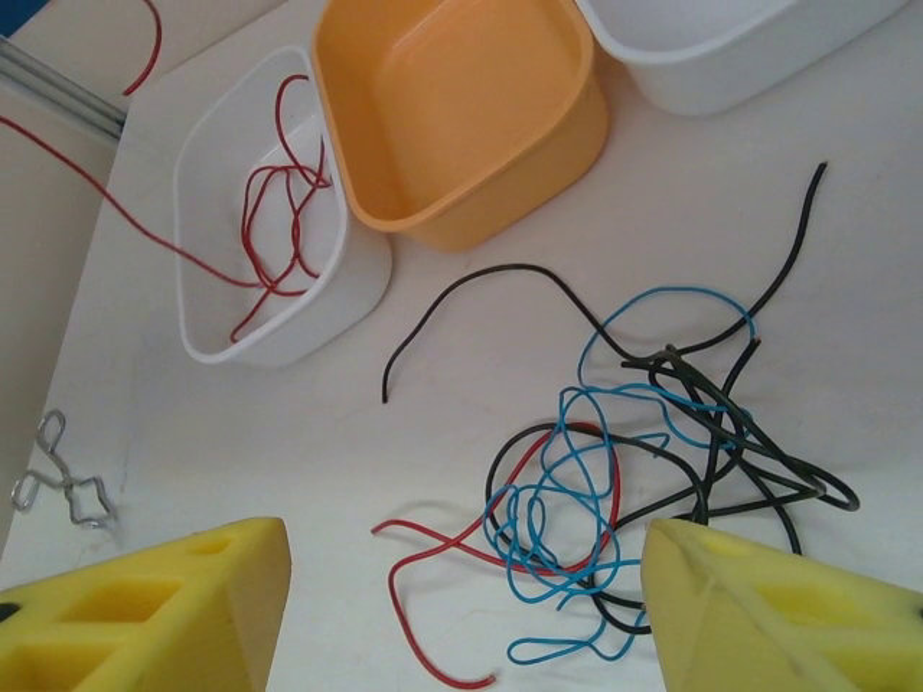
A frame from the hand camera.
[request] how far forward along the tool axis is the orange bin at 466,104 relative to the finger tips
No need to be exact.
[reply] 37 centimetres
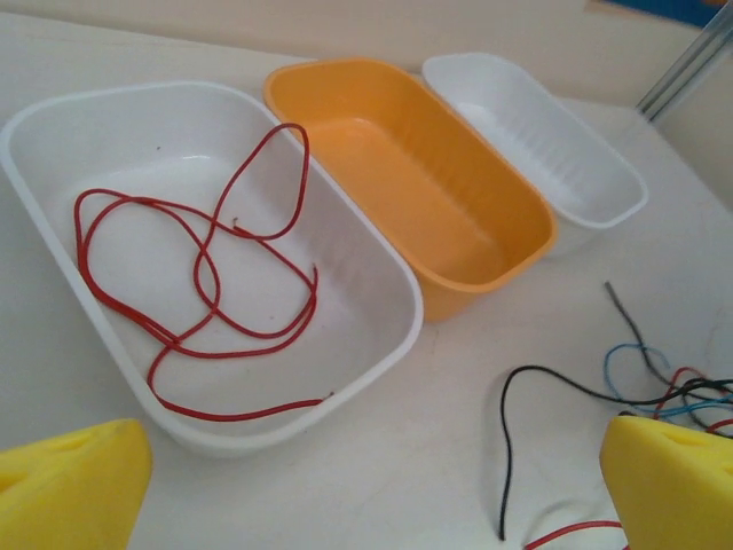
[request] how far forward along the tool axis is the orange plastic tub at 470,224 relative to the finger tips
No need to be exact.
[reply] 33 centimetres
